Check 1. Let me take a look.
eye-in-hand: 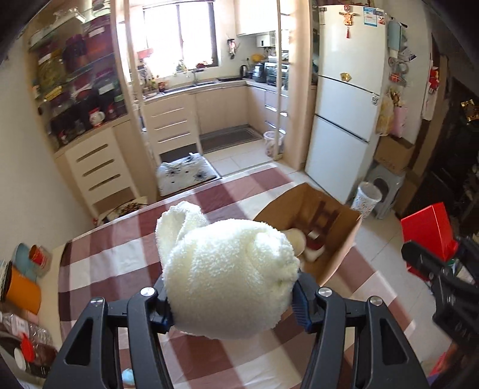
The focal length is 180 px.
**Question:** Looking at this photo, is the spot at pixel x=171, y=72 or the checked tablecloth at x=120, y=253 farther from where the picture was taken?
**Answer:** the spot at pixel x=171, y=72

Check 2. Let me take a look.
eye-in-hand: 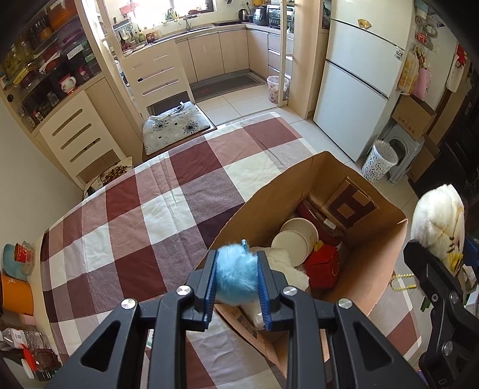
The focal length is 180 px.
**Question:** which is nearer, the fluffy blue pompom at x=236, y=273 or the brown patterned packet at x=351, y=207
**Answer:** the fluffy blue pompom

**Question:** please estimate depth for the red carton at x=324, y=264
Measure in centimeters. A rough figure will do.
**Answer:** ~24 cm

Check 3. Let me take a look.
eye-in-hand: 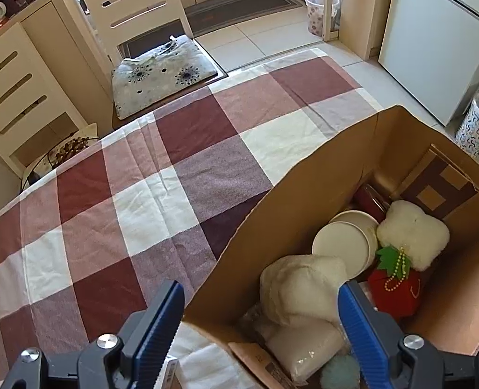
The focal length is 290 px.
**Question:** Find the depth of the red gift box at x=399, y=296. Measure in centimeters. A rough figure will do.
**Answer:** ~23 cm

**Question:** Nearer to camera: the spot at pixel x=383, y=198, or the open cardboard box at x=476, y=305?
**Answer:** the open cardboard box at x=476, y=305

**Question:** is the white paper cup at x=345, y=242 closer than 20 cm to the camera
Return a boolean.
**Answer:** false

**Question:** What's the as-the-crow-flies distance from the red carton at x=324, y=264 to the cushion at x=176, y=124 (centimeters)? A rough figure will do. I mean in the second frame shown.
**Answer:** ~105 cm

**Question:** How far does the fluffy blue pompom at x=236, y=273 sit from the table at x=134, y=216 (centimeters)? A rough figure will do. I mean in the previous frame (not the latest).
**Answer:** ~36 cm

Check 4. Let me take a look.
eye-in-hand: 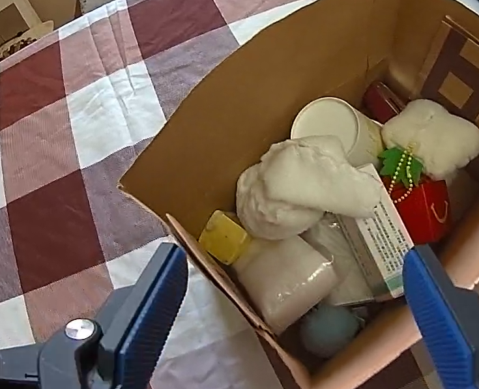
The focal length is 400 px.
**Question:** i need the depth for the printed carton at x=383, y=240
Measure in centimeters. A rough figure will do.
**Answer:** ~25 cm

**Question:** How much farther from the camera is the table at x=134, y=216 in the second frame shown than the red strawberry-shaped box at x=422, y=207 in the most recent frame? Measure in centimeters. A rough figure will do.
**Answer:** 11 cm

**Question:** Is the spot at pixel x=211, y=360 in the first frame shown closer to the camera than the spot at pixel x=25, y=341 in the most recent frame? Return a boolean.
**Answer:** true

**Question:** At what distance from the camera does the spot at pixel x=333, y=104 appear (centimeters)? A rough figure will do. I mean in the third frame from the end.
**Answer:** ~115 cm

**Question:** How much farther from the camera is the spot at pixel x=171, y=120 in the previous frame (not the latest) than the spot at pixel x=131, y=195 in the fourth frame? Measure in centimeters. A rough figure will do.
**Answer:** 25 cm

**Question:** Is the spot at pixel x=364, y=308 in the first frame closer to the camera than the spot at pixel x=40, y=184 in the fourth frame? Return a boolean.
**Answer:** true

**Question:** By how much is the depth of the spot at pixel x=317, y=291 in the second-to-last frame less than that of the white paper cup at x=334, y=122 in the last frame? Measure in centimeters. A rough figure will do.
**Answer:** 7 cm

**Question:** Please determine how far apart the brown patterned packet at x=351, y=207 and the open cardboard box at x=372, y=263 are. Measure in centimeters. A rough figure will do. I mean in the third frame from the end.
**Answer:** ~9 cm

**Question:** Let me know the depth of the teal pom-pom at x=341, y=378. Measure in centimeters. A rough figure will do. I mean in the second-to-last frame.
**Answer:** ~20 cm

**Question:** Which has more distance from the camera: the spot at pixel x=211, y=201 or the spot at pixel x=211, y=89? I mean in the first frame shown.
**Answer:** the spot at pixel x=211, y=89

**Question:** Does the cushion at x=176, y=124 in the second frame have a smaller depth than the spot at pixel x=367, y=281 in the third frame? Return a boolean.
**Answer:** false

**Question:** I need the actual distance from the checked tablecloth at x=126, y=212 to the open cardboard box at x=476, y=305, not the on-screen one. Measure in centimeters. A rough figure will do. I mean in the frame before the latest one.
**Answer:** ~42 cm

